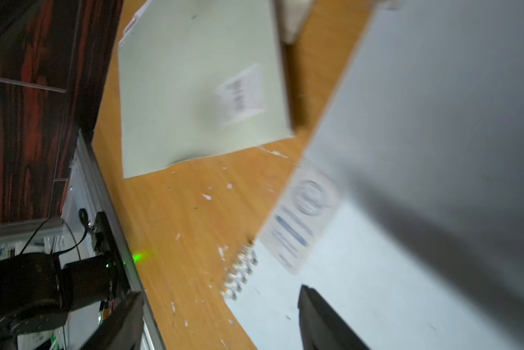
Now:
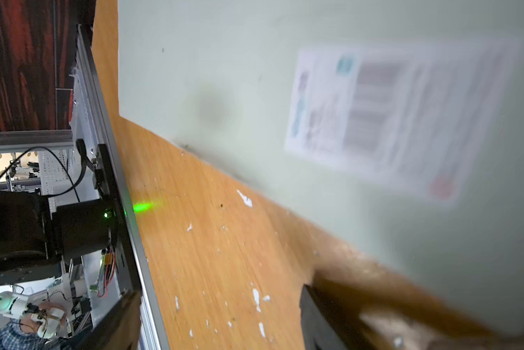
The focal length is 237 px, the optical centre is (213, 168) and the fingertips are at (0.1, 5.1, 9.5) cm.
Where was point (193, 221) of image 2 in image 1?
[180, 230]
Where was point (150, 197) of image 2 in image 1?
[147, 234]
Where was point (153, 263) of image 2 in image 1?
[151, 289]
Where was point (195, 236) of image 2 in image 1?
[182, 239]
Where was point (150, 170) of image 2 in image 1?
[146, 213]
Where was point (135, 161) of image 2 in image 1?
[134, 213]
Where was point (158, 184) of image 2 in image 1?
[153, 219]
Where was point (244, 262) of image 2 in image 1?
[212, 235]
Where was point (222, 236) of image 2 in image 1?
[199, 228]
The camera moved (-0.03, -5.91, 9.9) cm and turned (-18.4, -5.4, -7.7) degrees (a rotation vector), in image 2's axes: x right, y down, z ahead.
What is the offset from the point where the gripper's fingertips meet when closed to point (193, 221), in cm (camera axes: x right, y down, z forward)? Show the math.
In image 1: (180, 230)
Lens distortion: small
Corrected for the turn = (180, 230) rotated by (18.4, 5.4, 7.7) degrees = (201, 149)
Shift in y = 149 - 221 = -72 px
Pixels from centre = 149 - 168 = -19 px
Depth = (focal length · move down - pixels from centre · move ahead) / shift = (237 · (-5.91) - (-19) · 9.9) / (-72) = (-1400.67 - (-188.1)) / (-72) = -1212.57 / (-72) = 16.8 cm
Right of the camera ≈ -1.4 cm
Down from the camera ≈ 3.5 cm
Offset = (right, down, depth) - fingertips = (-1.4, 3.5, 16.8) - (0.1, 5.1, 9.5) = (-1.5, -1.6, 7.3) cm
Between the fingers? no
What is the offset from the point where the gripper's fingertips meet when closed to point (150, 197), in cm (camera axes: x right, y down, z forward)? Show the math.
In image 1: (147, 234)
Lens distortion: small, but non-square pixels can throw off triangulation
Depth by eye ≈ 22.2 cm
Right of the camera ≈ -5.9 cm
Down from the camera ≈ 2.5 cm
Offset = (right, down, depth) - fingertips = (-5.9, 2.5, 22.2) - (0.1, 5.1, 9.5) = (-6.0, -2.6, 12.7) cm
Between the fingers? no
